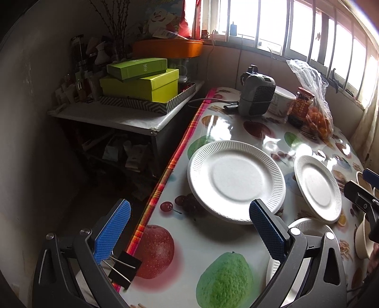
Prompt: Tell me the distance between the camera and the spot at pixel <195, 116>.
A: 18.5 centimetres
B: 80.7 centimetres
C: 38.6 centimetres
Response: C

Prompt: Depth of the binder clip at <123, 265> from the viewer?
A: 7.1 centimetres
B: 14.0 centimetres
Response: B

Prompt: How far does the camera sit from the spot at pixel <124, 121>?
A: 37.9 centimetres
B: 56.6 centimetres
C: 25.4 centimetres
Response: A

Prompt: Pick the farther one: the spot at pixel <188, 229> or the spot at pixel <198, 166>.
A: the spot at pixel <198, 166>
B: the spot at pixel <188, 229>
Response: A

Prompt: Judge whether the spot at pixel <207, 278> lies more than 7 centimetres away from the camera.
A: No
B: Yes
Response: B

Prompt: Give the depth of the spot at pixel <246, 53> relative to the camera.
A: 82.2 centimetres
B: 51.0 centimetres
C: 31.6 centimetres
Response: B

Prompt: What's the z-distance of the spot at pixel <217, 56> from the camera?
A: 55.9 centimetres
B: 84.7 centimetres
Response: A

